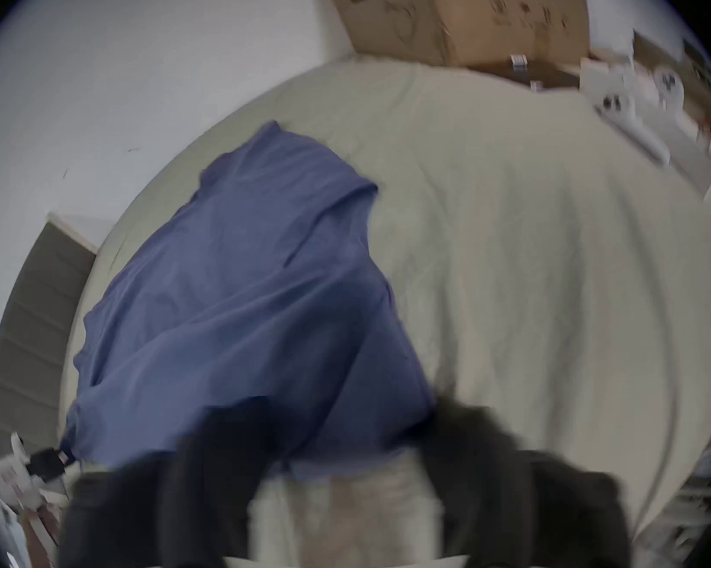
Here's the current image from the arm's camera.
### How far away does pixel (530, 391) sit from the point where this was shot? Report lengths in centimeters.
Approximately 9.5 cm.

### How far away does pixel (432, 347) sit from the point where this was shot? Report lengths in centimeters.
Approximately 12.4 cm.

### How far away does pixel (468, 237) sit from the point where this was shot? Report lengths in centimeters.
Approximately 14.9 cm.

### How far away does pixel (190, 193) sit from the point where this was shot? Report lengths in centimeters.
Approximately 38.8 cm.

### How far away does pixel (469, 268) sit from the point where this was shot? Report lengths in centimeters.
Approximately 13.9 cm.

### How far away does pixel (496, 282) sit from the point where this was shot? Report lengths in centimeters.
Approximately 12.9 cm.

